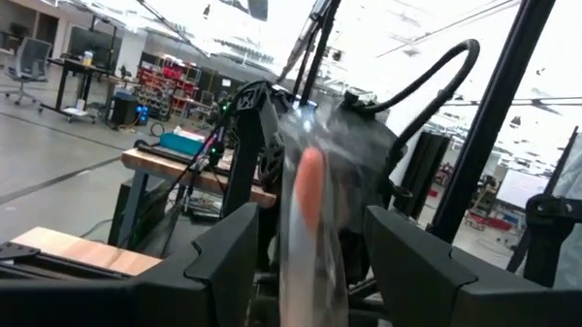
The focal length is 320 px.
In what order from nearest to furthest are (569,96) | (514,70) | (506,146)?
1. (514,70)
2. (569,96)
3. (506,146)

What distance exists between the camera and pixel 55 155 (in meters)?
3.51

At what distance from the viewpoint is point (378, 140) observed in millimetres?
237

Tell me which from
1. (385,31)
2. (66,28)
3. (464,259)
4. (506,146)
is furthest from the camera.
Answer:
(66,28)

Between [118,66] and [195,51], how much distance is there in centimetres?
134.7

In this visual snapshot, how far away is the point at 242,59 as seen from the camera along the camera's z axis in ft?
17.34

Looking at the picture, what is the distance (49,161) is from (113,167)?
26.06 inches

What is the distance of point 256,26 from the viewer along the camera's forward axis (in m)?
5.16

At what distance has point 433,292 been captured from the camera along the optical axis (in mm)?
66

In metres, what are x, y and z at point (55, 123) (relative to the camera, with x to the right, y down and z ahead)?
(-3.632, -0.615, 4.757)

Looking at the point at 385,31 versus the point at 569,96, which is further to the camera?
the point at 385,31

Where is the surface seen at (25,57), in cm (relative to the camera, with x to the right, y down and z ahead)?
(-413.6, -164.9, 481.0)

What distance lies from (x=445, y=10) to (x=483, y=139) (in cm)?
402.6

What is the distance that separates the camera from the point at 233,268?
0.07m

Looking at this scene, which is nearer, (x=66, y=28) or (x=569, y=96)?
(x=569, y=96)

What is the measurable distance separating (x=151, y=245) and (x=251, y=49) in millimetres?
4042

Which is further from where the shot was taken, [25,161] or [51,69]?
[51,69]

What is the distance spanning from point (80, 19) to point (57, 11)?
0.34 m

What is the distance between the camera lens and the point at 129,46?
5257 millimetres

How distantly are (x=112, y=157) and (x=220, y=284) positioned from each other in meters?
4.66

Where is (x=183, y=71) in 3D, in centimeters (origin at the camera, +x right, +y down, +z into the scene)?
(-182.8, -157.0, 534.2)

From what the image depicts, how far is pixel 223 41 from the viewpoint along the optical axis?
16.920 ft

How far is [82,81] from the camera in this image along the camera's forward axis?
5.28m
